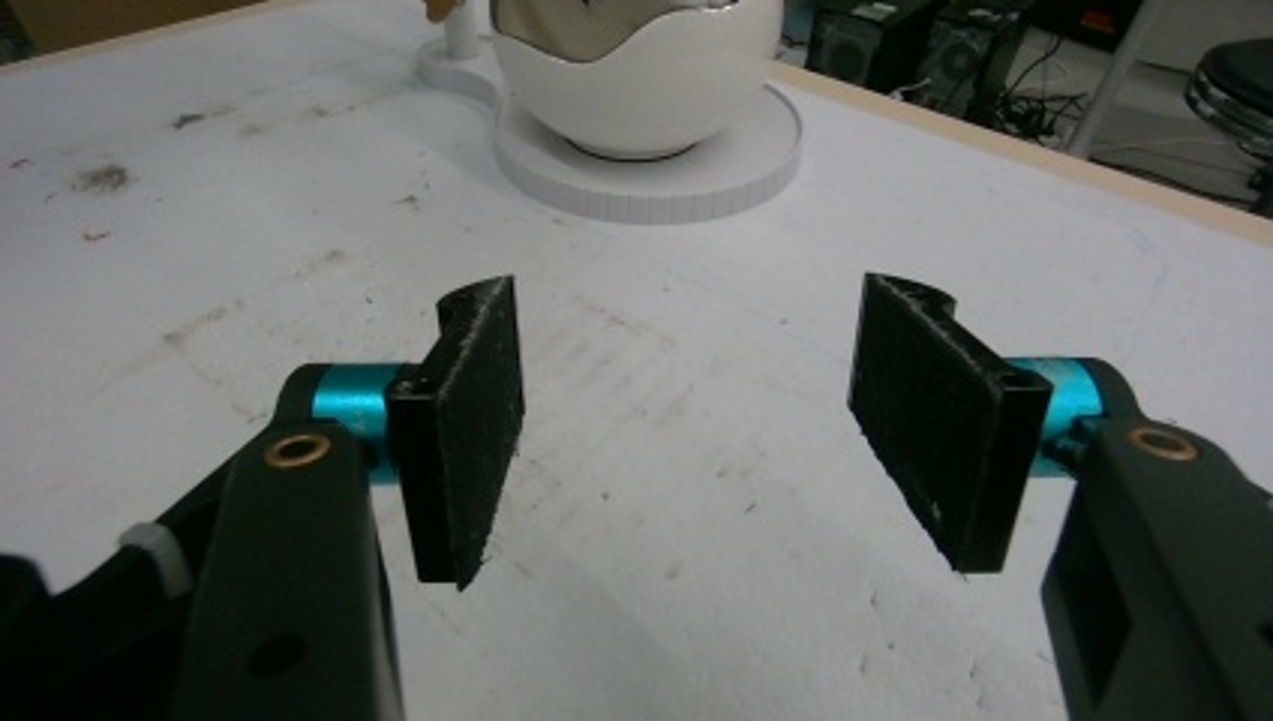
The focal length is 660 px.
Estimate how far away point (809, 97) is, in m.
0.408
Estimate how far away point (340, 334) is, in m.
0.249
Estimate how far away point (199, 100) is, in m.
0.389
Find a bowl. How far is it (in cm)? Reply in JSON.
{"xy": [644, 100], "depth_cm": 27.5}
